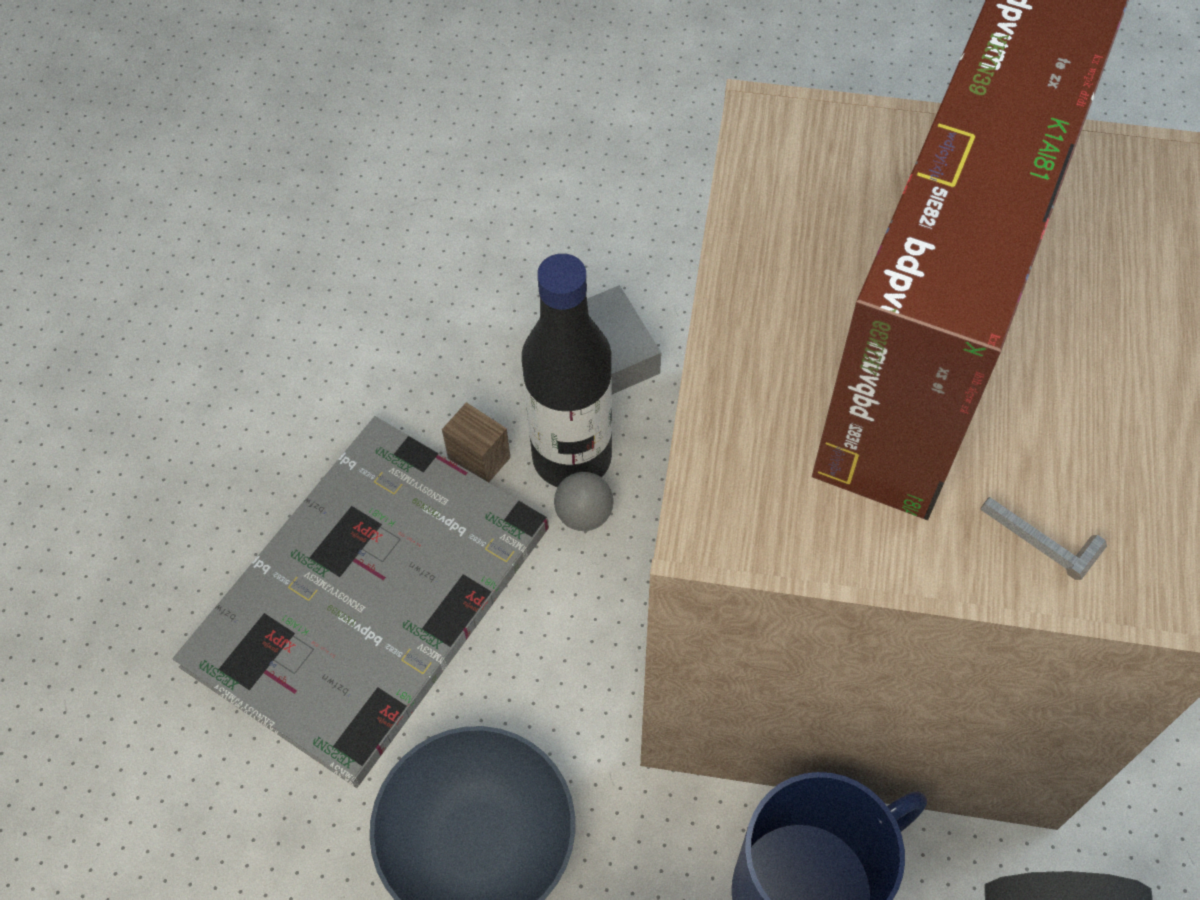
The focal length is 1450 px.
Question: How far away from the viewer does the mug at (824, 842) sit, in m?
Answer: 0.943

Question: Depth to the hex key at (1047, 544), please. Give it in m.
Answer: 0.691

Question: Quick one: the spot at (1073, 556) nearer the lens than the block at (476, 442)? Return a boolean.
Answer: true

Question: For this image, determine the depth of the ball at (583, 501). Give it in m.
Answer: 1.022

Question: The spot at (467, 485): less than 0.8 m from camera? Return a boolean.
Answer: false

